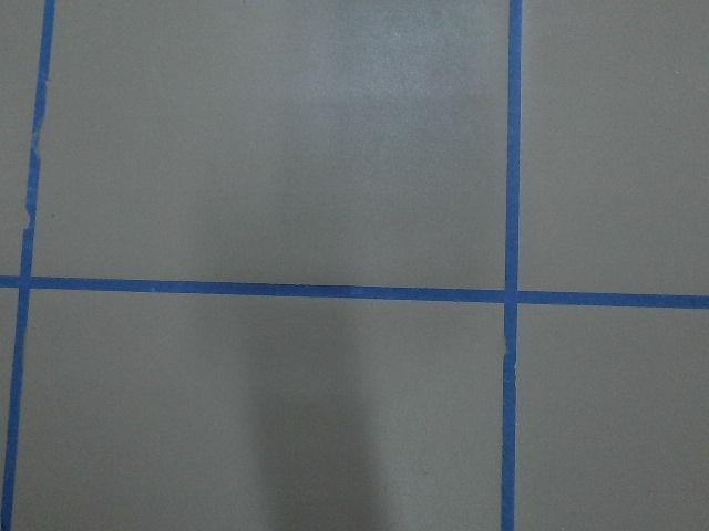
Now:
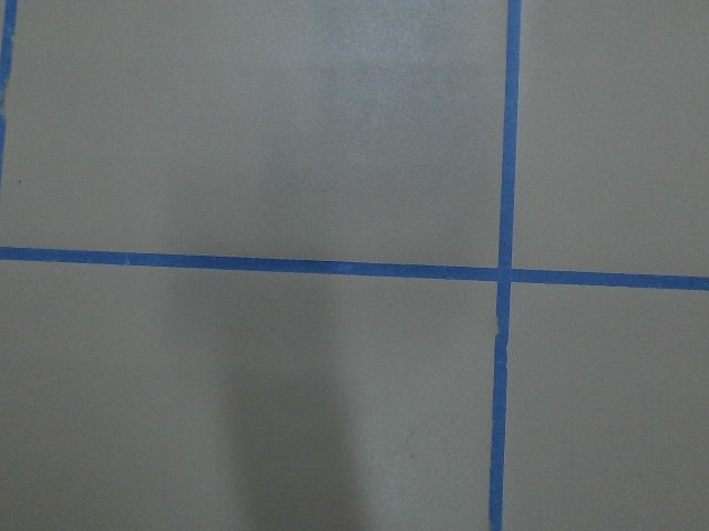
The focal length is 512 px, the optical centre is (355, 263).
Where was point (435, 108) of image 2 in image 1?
[442, 139]
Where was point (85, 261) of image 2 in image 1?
[114, 289]
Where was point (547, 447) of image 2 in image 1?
[557, 463]
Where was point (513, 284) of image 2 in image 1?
[520, 306]
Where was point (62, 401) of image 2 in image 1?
[93, 421]
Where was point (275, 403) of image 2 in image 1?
[293, 422]
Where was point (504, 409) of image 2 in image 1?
[514, 427]
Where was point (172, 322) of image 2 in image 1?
[195, 346]
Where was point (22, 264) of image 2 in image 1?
[56, 293]
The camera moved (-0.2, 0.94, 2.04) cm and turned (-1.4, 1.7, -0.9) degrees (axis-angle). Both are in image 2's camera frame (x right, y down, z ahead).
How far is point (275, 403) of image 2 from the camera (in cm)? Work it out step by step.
In image 1: (293, 422)
Lens distortion: small
Without the rotation = (293, 422) rotated by (1.4, -1.7, 0.9) degrees = (276, 408)
Shift in y = 408 - 403 = 5 px, too small to triangulate
Depth by eye ≈ 38.9 cm
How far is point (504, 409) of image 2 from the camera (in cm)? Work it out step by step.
In image 1: (514, 427)
Lens distortion: small
Without the rotation = (514, 427) rotated by (1.4, -1.7, 0.9) degrees = (494, 414)
Shift in x = 494 - 504 = -10 px
Pixels from centre = 494 - 355 = 139 px
Depth = (focal length · move right - pixels from centre · move ahead) / shift = (512 · (-0.2) - 139 · 2.04) / (-10) = (-102.4 - 283.56) / (-10) = -385.96 / (-10) = 38.6 cm
